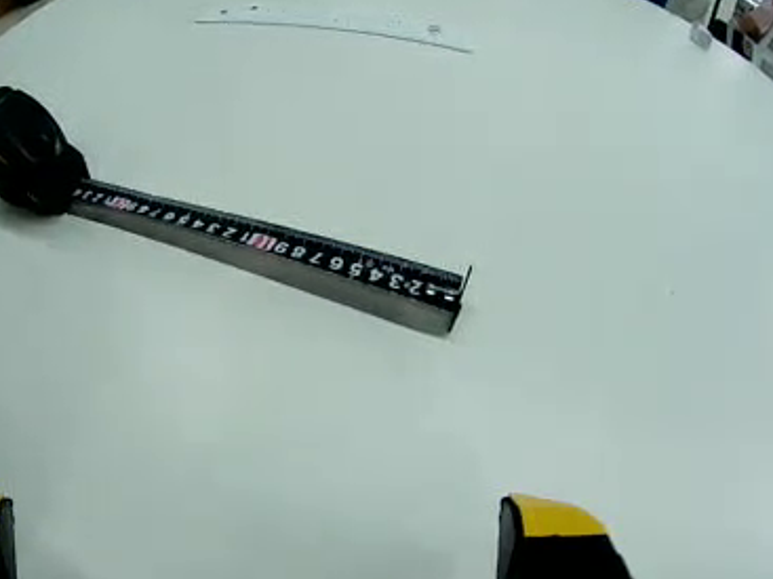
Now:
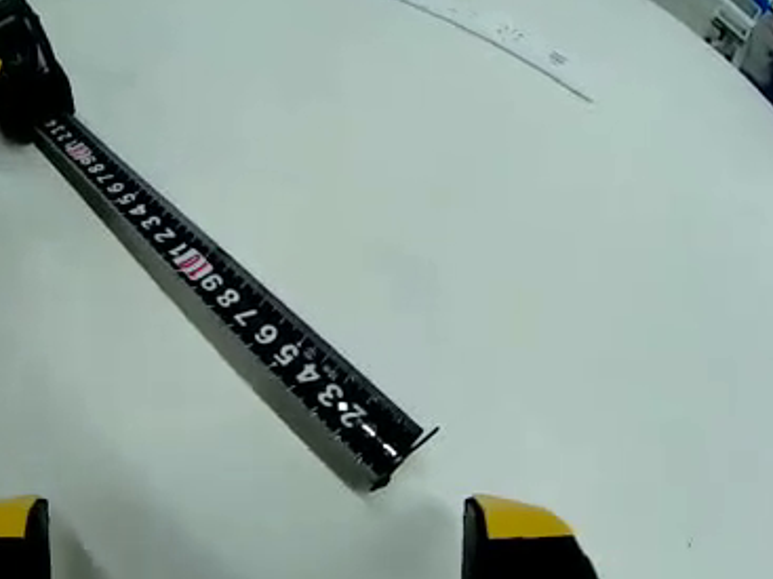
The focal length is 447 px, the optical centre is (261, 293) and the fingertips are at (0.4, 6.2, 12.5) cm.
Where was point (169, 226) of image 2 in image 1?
[228, 225]
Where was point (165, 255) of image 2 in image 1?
[239, 244]
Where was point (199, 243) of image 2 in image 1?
[257, 228]
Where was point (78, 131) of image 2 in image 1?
[106, 190]
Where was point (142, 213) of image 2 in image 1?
[202, 225]
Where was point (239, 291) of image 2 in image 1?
[305, 246]
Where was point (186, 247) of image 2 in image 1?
[249, 234]
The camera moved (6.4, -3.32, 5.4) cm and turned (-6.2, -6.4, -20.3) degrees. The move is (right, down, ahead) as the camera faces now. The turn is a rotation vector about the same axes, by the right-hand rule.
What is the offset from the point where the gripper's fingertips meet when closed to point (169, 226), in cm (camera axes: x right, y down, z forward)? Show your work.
In image 1: (228, 225)
Lens distortion: small
Without the rotation = (228, 225) rotated by (6.2, 6.4, 20.3) degrees = (312, 177)
Parallax in x = 312 - 169 = 143 px
Pixels from centre = 312 - 261 = 51 px
Depth = (focal length × move right - pixels from centre × move ahead) / parallax = (447 × 6.4 - 51 × 5.4) / 143 = (2860.8 - 275.4) / 143 = 2585.4 / 143 = 18.1 cm
Right of the camera = (x - centre x) × depth / focal length = (169 - 261) × 18.1 / 447 = -3.7 cm
Down from the camera = (y - centre y) × depth / focal length = (226 - 293) × 18.1 / 447 = -2.7 cm
From the fingertips = (right, down, depth) - fingertips = (-3.7, -2.7, 18.1) - (0.4, 6.2, 12.5) = (-4.1, -8.9, 5.6) cm
Between the fingers? no
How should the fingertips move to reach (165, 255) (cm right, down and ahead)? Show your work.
In image 1: (239, 244)
Lens distortion: small
Without the rotation = (239, 244) rotated by (6.2, 6.4, 20.3) degrees = (315, 199)
Parallax in x = 315 - 165 = 150 px
Pixels from centre = 315 - 261 = 54 px
Depth = (focal length × move right - pixels from centre × move ahead) / parallax = (447 × 6.4 - 54 × 5.4) / 150 = (2860.8 - 291.6) / 150 = 2569.2 / 150 = 17.1 cm
Right of the camera = (x - centre x) × depth / focal length = (165 - 261) × 17.1 / 447 = -3.7 cm
Down from the camera = (y - centre y) × depth / focal length = (255 - 293) × 17.1 / 447 = -1.5 cm
From the fingertips = (right, down, depth) - fingertips = (-3.7, -1.5, 17.1) - (0.4, 6.2, 12.5) = (-4.1, -7.7, 4.6) cm
Between the fingers? no
